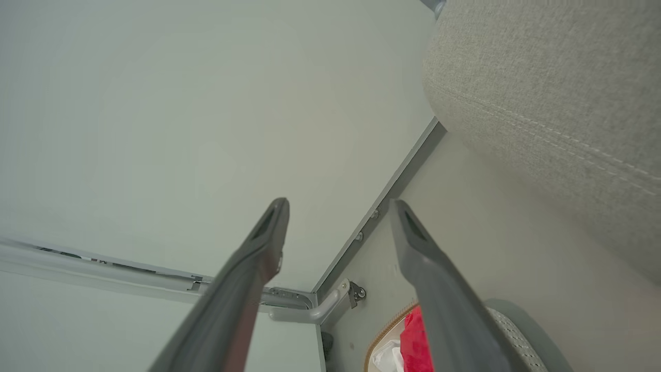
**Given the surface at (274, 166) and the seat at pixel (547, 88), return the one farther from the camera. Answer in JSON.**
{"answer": "surface at (274, 166)"}

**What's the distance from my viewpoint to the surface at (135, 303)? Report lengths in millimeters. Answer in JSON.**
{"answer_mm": 645}

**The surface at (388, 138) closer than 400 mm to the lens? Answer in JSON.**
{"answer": false}

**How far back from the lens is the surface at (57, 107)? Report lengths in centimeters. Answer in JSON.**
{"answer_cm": 50.3}

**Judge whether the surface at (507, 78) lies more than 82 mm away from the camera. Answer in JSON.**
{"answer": true}

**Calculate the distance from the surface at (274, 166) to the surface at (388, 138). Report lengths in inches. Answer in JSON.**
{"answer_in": 12.3}

